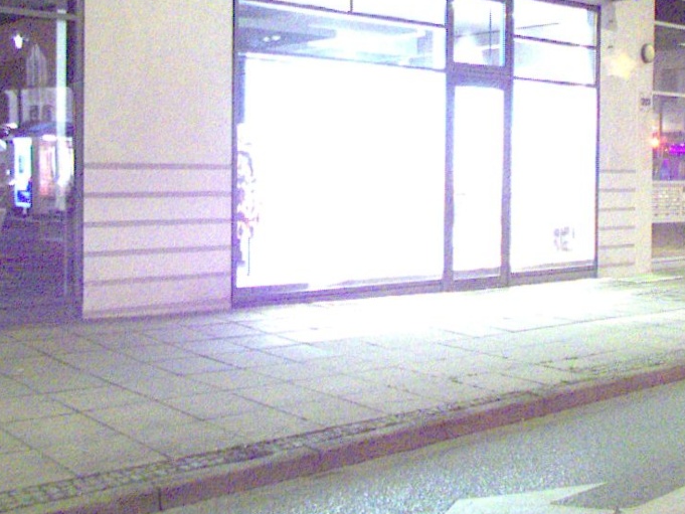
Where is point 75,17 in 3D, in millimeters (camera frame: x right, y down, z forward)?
(-2297, -1974, 8357)

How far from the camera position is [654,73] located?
17.3 meters

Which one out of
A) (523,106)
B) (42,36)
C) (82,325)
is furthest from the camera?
(523,106)

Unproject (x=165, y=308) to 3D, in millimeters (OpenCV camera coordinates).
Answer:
(-1644, 453, 9191)

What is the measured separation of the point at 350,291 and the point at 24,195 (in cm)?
370

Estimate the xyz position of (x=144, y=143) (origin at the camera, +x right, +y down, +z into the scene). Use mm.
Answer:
(-1805, -990, 8924)

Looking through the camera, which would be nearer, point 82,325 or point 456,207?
point 82,325

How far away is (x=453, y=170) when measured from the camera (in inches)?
460

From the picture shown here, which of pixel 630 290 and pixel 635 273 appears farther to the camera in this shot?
pixel 635 273

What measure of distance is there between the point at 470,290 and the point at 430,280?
1.65ft

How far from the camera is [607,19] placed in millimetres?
13520

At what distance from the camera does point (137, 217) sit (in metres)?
8.95

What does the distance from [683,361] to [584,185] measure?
6.17 metres

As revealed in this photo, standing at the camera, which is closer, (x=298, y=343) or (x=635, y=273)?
(x=298, y=343)

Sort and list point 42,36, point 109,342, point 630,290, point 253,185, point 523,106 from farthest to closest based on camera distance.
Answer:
point 523,106, point 630,290, point 42,36, point 253,185, point 109,342

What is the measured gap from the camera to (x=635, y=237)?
14.2 meters

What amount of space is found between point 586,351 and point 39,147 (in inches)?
238

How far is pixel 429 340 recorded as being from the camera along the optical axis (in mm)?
8426

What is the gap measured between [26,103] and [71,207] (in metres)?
3.45

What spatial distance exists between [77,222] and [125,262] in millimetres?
582

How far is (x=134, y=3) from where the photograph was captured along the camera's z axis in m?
8.76

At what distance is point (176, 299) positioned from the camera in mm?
9263

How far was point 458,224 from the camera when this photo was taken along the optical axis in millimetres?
13029
